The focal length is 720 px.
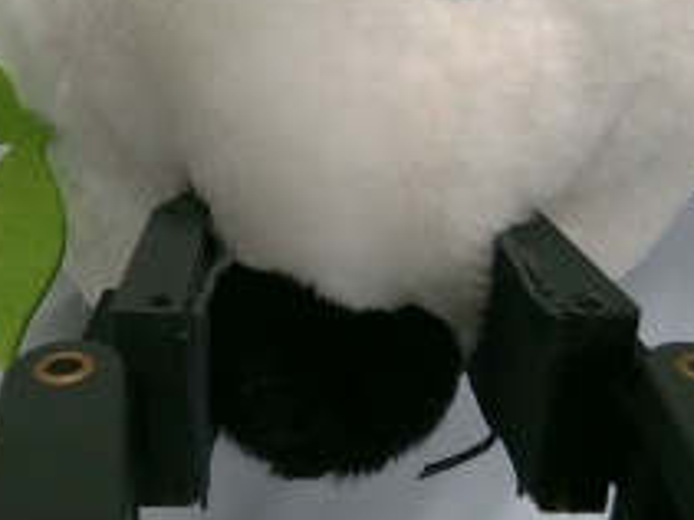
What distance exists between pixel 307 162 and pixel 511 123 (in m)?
0.026

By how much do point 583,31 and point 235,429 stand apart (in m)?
0.070

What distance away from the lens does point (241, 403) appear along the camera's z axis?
9.5 centimetres

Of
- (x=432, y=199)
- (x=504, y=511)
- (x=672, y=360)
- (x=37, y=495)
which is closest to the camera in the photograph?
(x=37, y=495)

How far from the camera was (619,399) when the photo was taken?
0.075 metres

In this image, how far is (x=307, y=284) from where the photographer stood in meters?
0.100

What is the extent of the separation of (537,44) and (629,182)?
0.090ft

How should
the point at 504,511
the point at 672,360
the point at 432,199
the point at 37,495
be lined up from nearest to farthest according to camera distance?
the point at 37,495
the point at 672,360
the point at 432,199
the point at 504,511

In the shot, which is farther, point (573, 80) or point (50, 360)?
point (573, 80)

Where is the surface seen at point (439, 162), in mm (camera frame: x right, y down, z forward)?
(12, -13, 92)

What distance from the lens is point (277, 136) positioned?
0.090 meters

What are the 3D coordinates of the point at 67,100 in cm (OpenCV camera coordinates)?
(-4.4, -2.5, 10.7)

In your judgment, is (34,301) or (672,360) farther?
(34,301)

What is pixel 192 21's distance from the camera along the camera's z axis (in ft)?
0.293

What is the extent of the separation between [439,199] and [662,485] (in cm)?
4.1

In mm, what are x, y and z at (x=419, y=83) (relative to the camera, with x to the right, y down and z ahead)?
(9, -22, 89)

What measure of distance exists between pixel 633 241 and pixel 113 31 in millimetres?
77

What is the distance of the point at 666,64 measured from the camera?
0.095 metres

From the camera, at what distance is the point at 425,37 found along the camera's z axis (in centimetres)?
8.8

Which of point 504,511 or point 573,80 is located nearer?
point 573,80

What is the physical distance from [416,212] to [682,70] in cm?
3.9

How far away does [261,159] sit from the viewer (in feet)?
0.303

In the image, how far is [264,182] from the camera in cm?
9.4
